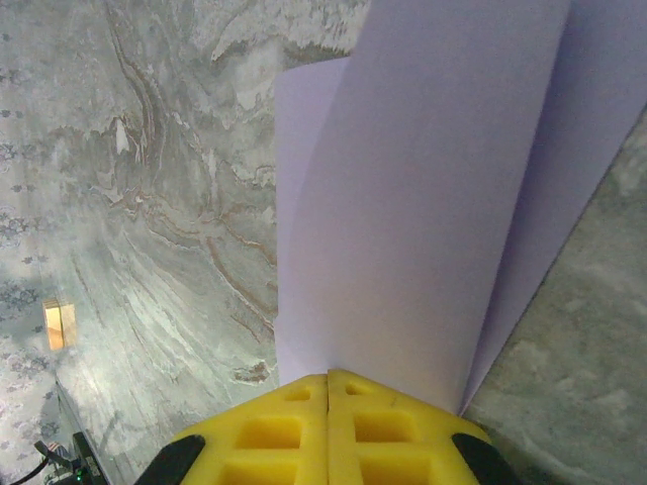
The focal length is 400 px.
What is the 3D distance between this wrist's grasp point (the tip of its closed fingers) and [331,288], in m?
0.025

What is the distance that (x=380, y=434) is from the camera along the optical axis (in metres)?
0.073

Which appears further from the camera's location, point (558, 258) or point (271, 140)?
point (271, 140)

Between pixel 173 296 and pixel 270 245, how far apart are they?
0.286 feet

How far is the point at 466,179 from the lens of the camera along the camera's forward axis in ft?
0.213

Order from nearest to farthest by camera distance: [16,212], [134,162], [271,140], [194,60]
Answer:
[271,140]
[194,60]
[134,162]
[16,212]

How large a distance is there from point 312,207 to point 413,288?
33 millimetres

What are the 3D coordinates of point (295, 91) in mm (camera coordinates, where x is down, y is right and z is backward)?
(-37, -7, -95)

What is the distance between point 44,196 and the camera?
0.465m

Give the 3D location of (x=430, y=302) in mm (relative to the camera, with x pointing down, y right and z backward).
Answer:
(11, 20, -73)

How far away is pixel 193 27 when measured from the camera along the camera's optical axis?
0.131 m

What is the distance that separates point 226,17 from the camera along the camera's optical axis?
0.377 ft

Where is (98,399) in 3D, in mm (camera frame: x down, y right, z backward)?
(149, -215, -371)

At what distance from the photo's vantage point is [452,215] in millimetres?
68

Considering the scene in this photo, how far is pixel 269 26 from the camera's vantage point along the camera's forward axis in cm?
10.0

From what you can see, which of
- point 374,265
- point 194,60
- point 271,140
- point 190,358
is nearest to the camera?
point 374,265

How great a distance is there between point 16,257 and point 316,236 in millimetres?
713

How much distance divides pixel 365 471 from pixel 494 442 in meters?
0.026

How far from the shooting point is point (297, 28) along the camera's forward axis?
92 millimetres

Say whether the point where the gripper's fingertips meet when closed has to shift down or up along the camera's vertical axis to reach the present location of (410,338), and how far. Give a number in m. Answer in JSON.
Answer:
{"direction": "up", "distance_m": 0.017}

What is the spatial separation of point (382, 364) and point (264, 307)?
0.048 meters

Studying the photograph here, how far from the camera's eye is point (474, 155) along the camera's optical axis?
63mm

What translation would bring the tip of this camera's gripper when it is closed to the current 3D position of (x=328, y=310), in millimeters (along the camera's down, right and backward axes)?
(-19, 0, -2)

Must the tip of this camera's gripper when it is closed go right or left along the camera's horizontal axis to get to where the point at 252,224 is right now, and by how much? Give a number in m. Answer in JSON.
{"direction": "left", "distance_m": 0.023}

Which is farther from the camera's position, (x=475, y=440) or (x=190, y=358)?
(x=190, y=358)

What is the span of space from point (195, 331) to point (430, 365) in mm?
117

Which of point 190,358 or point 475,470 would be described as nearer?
point 475,470
